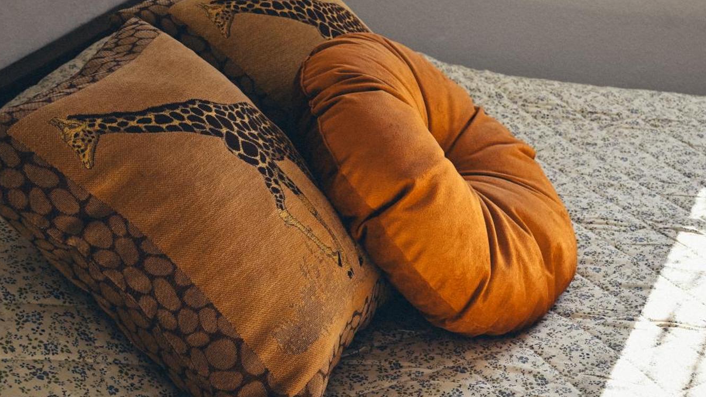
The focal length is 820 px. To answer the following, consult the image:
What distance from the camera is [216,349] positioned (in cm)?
83

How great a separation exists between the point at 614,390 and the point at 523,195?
321 millimetres

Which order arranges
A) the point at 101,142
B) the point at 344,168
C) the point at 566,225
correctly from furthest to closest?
1. the point at 566,225
2. the point at 344,168
3. the point at 101,142

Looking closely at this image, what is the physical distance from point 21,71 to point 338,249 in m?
0.74

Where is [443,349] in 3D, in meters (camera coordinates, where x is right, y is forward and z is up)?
(0.12, 1.07, -0.20)

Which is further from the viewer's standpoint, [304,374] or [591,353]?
[591,353]

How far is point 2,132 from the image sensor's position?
0.83 m

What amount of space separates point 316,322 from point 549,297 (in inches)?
15.2

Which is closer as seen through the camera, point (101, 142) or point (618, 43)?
point (101, 142)

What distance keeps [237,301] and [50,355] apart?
196mm

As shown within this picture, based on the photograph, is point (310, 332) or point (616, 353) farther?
point (616, 353)

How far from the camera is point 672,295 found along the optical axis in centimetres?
116

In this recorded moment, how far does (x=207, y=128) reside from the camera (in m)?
0.91

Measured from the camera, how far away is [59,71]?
1.32 meters

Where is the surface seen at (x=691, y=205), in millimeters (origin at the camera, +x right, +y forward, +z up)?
(578, 1389, -13)

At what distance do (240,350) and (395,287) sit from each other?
11.6 inches

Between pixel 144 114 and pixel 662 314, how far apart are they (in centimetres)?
73

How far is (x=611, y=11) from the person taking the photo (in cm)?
230

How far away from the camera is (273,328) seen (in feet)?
2.79

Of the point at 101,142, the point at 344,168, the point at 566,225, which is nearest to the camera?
the point at 101,142

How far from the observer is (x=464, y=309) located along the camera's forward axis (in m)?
1.02

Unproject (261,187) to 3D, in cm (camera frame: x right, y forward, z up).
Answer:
(-10, 90, 1)

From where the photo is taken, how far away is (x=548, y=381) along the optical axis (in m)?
1.01
